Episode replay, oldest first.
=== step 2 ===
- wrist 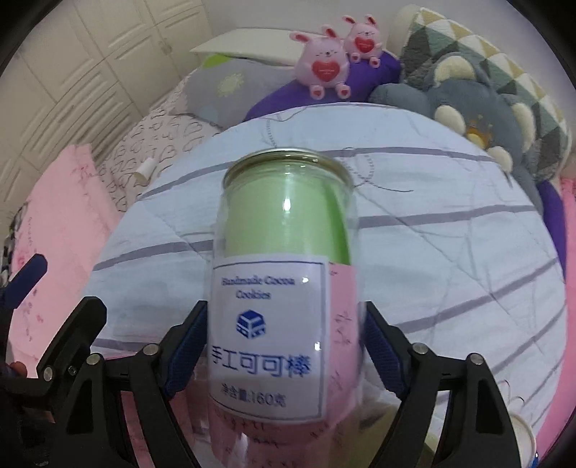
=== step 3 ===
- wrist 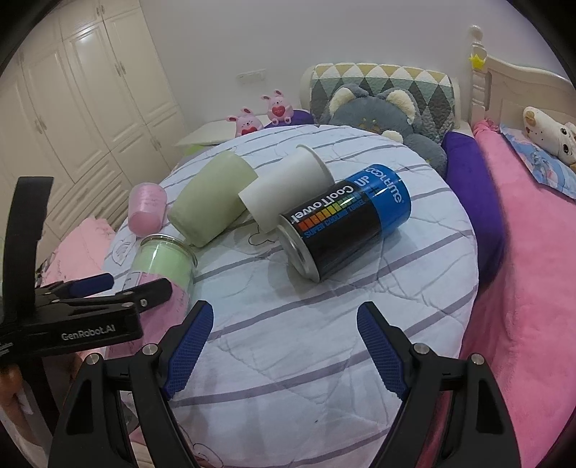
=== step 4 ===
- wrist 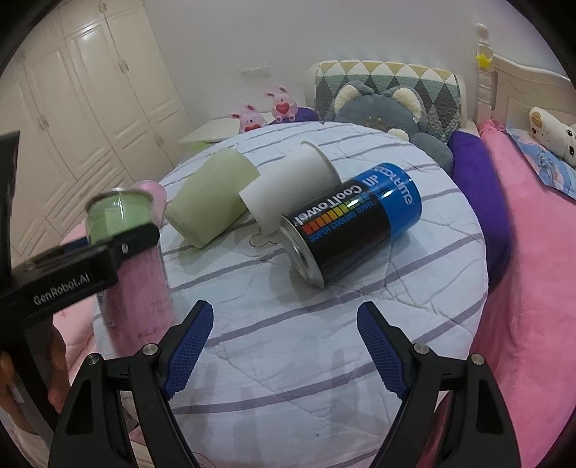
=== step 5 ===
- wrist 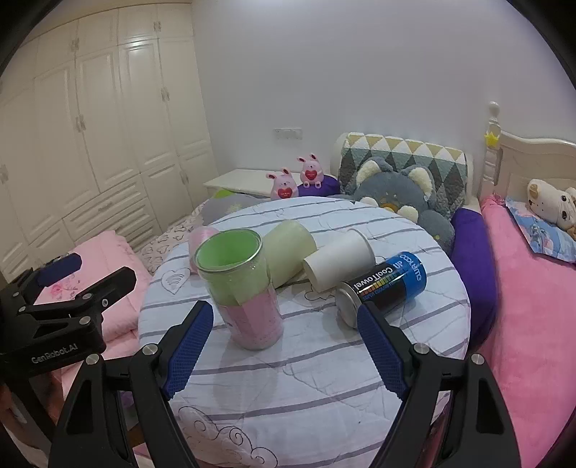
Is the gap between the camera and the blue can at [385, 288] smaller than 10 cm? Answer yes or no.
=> no
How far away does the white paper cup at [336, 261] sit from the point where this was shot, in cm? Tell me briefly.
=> The white paper cup at [336, 261] sits about 29.0 cm away.
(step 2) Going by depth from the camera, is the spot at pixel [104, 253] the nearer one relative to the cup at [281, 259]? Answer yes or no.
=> no
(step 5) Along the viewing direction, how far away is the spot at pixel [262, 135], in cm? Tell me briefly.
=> I'd estimate 155.9 cm.
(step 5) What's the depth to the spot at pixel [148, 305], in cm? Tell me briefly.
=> 32.1 cm or so.
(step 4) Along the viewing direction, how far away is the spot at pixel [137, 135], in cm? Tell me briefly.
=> 139.6 cm or so.
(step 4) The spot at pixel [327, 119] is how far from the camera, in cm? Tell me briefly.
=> 87.9 cm, roughly.
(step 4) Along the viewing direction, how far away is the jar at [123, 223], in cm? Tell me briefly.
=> 11.8 cm.
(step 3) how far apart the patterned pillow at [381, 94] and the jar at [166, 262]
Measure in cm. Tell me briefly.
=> roughly 91.3 cm
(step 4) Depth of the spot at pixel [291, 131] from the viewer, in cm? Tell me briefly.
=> The camera is 39.7 cm from the spot at pixel [291, 131].
